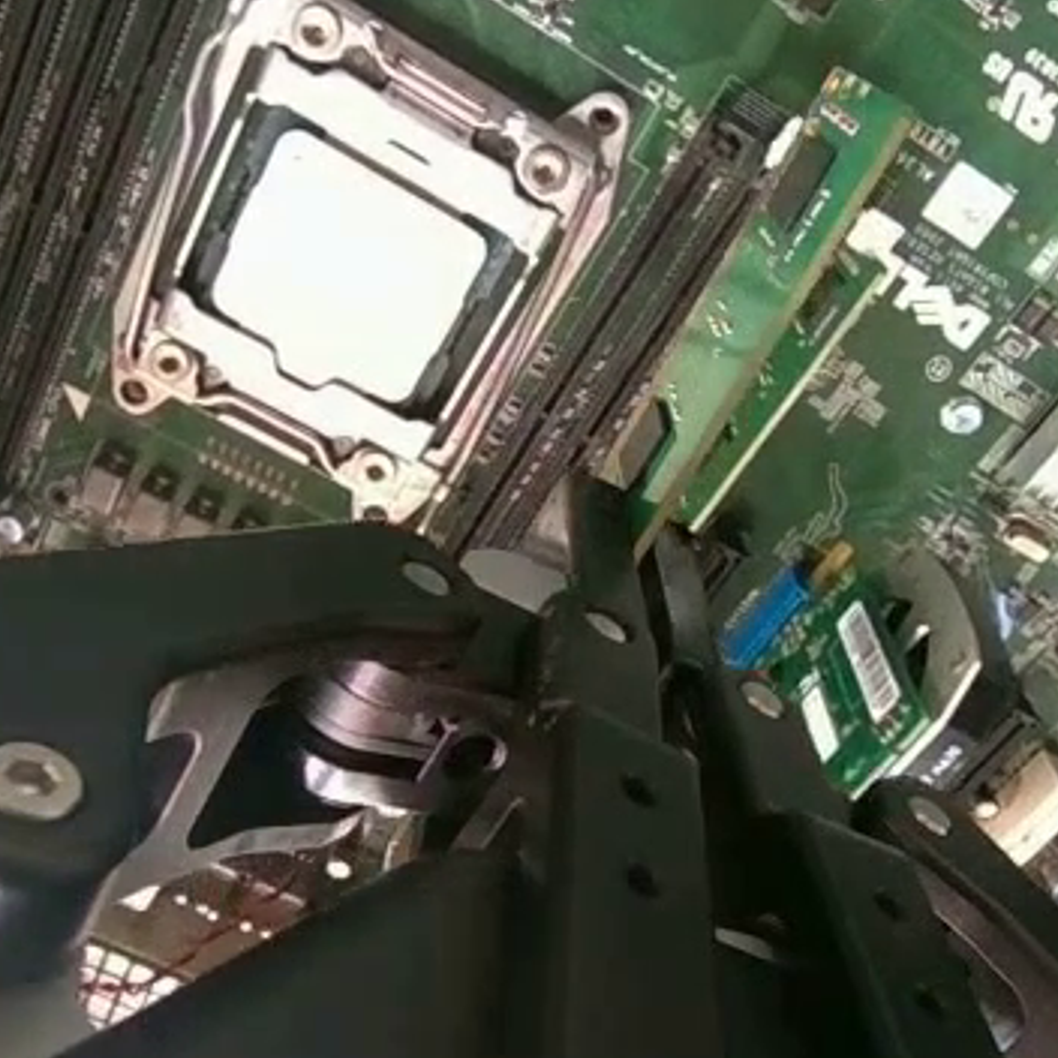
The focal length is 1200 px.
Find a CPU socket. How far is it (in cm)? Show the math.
Location: (368, 244)
Endpoints: (183, 135), (539, 341)
Size in pixels = √((539 - 183)² + (341 - 135)²) = 411 px
Actual size ≈ 7.6 cm
Depth = focal length × actual size / size in pixels = 1200 × 7.6 / 411 = 22.2 cm
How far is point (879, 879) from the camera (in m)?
0.099
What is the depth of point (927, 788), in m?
0.130
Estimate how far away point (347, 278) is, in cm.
22.6
